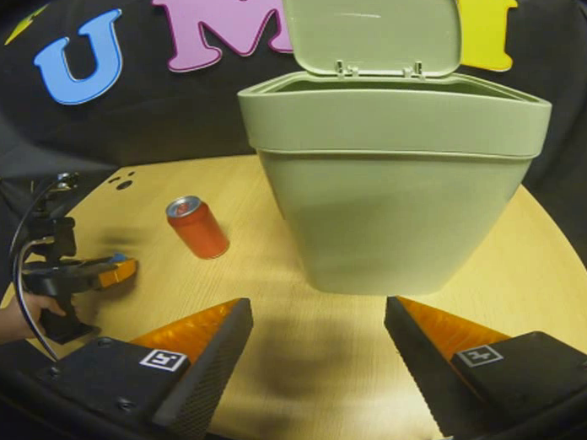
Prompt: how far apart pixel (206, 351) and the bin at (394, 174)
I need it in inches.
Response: About 6.1 in.

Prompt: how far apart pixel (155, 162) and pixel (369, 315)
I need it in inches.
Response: About 30.3 in.

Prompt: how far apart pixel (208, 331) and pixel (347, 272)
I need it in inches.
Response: About 7.3 in.

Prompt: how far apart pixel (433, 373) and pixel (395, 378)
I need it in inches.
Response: About 7.8 in.

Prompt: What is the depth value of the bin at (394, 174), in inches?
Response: About 6.0 in.

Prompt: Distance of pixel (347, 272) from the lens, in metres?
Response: About 0.264 m.

